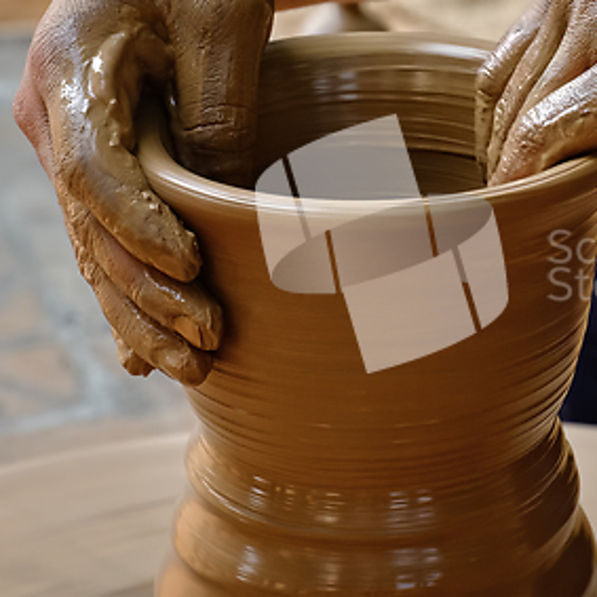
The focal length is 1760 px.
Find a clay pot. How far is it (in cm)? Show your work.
Position in the image: (397, 427)
Endpoints: (384, 34), (384, 591)
Span in pixels = 591 - 34 = 557 px
True span: about 20.5 cm
Distance = focal length * true span / span in pixels = 1760 * 20.5 / 557 = 64.8 cm
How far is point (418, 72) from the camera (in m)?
0.74
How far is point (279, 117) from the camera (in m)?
0.74
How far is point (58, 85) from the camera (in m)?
0.69
